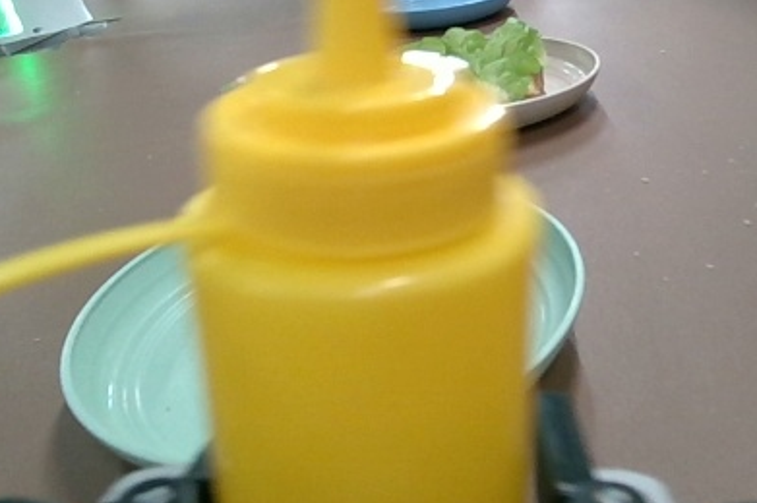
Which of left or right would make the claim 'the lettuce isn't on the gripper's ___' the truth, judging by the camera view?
Left

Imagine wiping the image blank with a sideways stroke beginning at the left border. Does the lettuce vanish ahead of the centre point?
No

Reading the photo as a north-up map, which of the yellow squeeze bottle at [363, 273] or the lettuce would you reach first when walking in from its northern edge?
The lettuce

